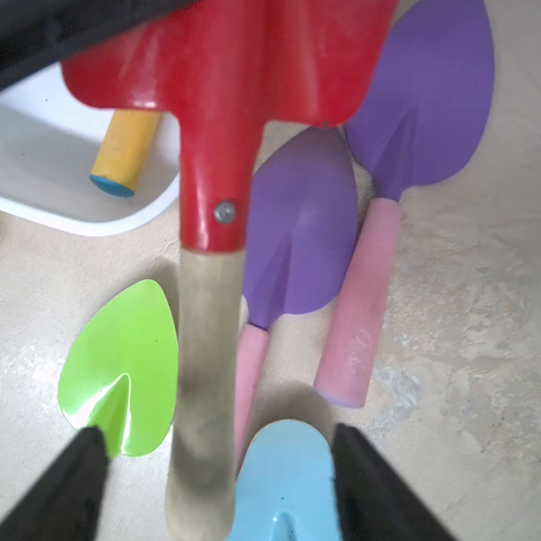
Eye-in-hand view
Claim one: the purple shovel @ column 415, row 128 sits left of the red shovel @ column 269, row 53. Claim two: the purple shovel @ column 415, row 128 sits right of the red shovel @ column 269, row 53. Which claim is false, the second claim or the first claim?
the first claim
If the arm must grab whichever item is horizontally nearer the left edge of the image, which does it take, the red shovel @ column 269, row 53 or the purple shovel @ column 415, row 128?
the red shovel
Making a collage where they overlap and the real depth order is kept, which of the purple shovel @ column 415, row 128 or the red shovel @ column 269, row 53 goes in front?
the red shovel
